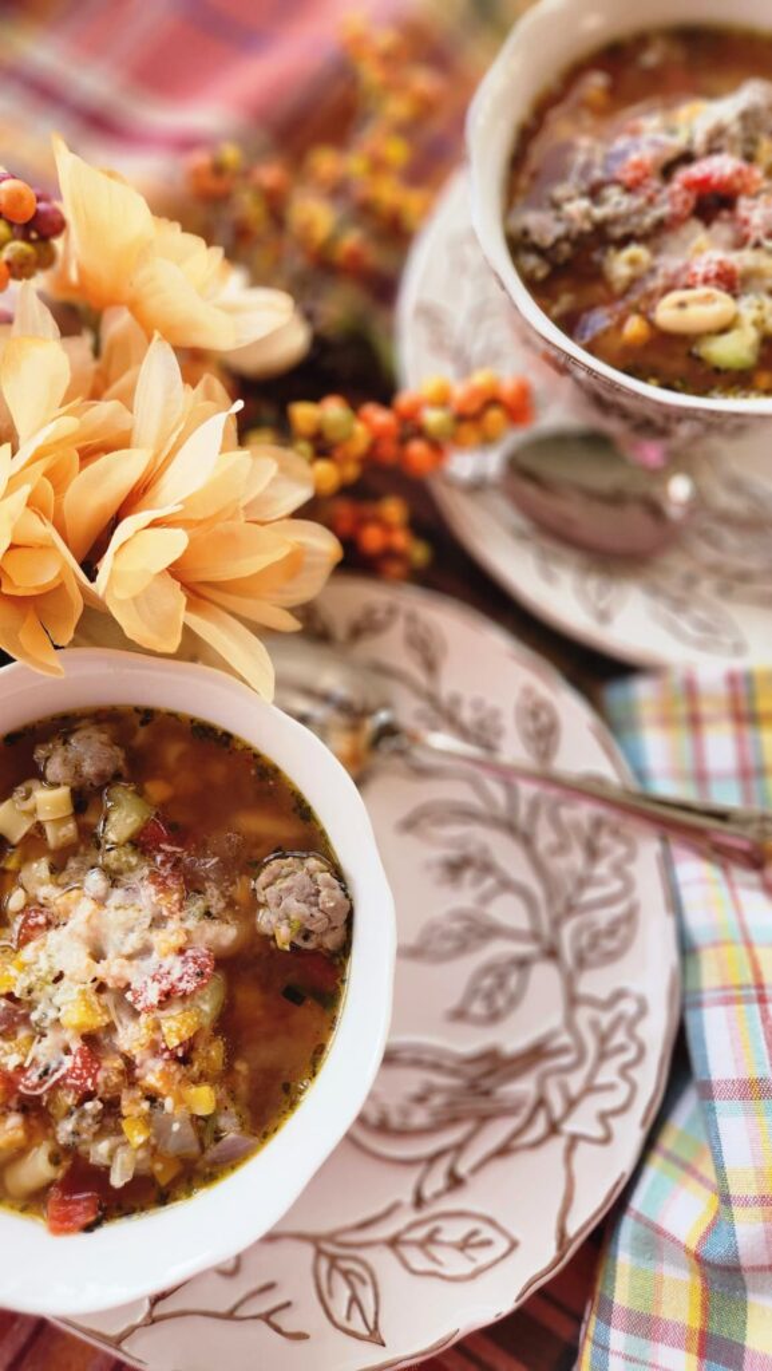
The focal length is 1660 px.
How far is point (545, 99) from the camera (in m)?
0.410
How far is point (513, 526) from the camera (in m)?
0.472
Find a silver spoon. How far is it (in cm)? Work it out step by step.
Pixel: (588, 493)
Opposite edges: (455, 465), (688, 517)
Size in the image = √((688 - 455)² + (517 - 465)²) = 239 px
True size ≈ 6.8 cm
Depth = focal length · true size / size in the image = 1660 · 6.8 / 239 = 47.2 cm
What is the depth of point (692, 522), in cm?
48.0
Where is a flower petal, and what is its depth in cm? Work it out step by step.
Pixel: (101, 228)
Opposite edges: (60, 138), (121, 303)
Size in the image = √((121 - 60)² + (303 - 138)²) = 176 px
True size ≈ 3.8 cm
Depth = focal length · true size / size in the image = 1660 · 3.8 / 176 = 35.8 cm
